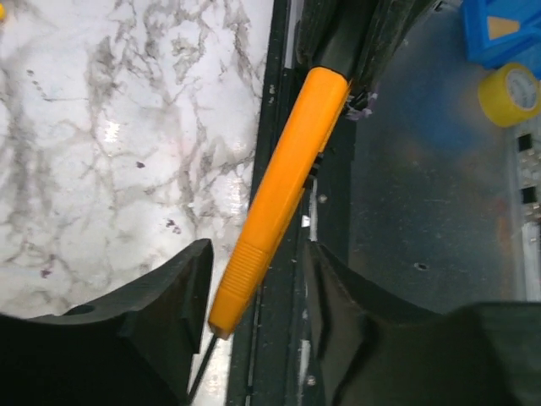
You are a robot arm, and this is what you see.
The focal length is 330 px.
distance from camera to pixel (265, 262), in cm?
Approximately 12.0 centimeters.
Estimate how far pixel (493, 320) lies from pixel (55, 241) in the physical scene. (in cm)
Close to 40.8 centimeters.
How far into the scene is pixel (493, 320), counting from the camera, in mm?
The depth is 33 millimeters.
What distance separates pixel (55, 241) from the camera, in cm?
Its depth is about 35.0 centimeters.
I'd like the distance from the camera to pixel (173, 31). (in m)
Depth: 0.444 meters.
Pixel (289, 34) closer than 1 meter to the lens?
yes
